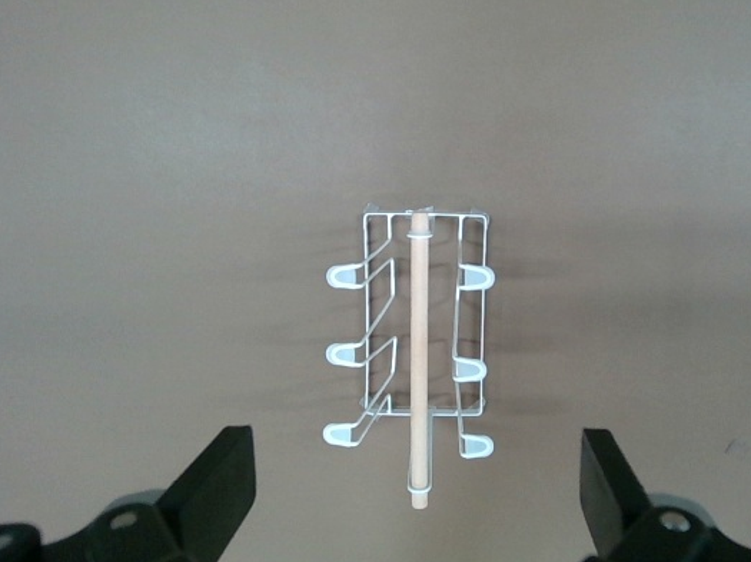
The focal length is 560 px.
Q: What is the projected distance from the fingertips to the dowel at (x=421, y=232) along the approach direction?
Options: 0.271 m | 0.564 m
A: 0.271 m
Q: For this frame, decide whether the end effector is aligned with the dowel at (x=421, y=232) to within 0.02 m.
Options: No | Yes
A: No
